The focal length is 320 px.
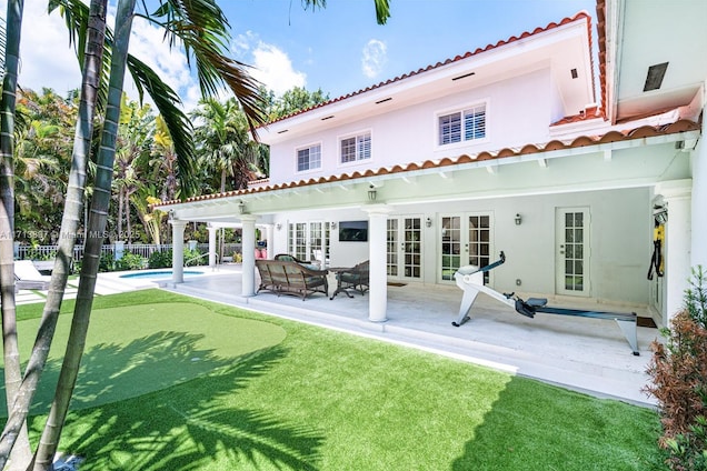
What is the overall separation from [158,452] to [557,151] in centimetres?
638

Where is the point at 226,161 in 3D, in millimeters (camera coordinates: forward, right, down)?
(23856, -9453, -5493)

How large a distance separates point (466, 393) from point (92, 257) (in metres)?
4.76

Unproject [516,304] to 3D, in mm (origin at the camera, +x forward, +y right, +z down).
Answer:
(6864, 3476, 1482)

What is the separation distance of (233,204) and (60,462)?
8.37m

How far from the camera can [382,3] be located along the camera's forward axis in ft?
14.0

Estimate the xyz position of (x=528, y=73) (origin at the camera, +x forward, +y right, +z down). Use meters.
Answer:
(8.79, 4.79, -4.42)

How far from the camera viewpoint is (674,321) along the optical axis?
10.3ft

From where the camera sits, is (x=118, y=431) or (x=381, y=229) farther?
(x=381, y=229)

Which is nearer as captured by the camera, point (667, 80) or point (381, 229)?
point (667, 80)

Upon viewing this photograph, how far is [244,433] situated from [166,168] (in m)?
24.1

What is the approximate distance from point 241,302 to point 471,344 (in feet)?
24.5

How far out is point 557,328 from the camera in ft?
23.8

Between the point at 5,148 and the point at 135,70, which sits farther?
the point at 135,70

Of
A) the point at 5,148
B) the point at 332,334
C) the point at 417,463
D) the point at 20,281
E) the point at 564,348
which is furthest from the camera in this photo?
the point at 20,281

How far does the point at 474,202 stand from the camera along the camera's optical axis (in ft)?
38.1

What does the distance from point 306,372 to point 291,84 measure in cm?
3317

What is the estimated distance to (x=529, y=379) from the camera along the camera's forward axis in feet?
16.8

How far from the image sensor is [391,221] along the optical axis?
550 inches

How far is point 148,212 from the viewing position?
2265 centimetres

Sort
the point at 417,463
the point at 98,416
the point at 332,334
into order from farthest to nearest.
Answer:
the point at 332,334 > the point at 98,416 > the point at 417,463

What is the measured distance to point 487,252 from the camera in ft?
37.6

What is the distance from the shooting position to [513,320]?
7.89 meters
